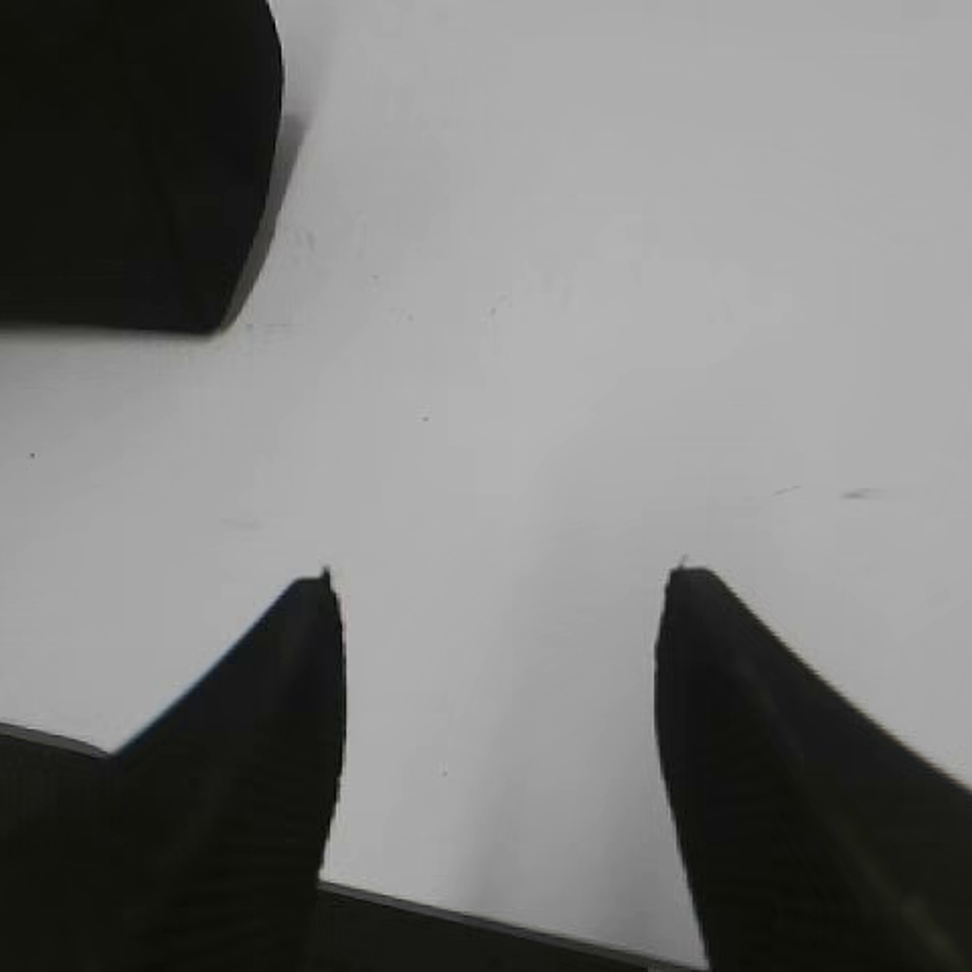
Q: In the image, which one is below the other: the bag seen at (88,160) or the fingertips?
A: the fingertips
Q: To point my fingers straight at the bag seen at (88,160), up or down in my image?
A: up
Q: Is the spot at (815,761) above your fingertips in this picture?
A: no
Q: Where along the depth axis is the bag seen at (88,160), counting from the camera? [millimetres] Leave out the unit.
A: 369
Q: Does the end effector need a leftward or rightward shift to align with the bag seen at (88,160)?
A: left
